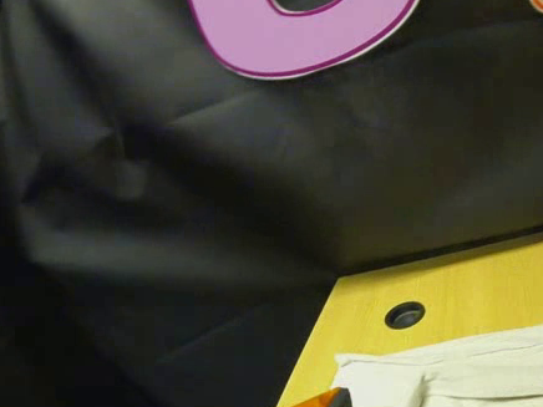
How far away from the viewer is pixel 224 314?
631 mm

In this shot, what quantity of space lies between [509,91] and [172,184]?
0.454 metres

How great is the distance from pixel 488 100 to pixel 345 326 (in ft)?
1.207

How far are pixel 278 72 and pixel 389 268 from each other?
356 mm

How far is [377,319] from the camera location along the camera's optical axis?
47.4 centimetres

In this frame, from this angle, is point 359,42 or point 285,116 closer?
point 359,42

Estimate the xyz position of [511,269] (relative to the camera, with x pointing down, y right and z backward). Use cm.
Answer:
(9.6, 29.5, -42.6)

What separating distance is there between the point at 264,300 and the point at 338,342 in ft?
0.603

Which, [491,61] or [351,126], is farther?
[351,126]

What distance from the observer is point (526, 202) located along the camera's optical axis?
1.415ft

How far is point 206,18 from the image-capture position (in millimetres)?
435

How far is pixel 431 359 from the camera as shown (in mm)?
349

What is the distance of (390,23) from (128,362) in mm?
714

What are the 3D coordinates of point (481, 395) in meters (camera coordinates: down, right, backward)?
(0.188, 0.161, -0.266)

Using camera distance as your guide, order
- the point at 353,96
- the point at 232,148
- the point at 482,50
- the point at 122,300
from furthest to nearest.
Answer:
1. the point at 122,300
2. the point at 232,148
3. the point at 353,96
4. the point at 482,50

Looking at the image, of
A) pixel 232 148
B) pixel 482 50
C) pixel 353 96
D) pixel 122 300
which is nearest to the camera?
pixel 482 50

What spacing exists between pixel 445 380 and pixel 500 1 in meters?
0.448

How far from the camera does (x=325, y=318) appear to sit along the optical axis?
537mm

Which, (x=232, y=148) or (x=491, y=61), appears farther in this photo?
(x=232, y=148)

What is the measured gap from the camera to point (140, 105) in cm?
51.0

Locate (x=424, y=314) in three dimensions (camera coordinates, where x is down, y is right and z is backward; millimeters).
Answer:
(153, 176, -435)

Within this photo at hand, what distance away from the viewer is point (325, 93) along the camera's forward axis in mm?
439

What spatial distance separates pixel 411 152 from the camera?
446 mm
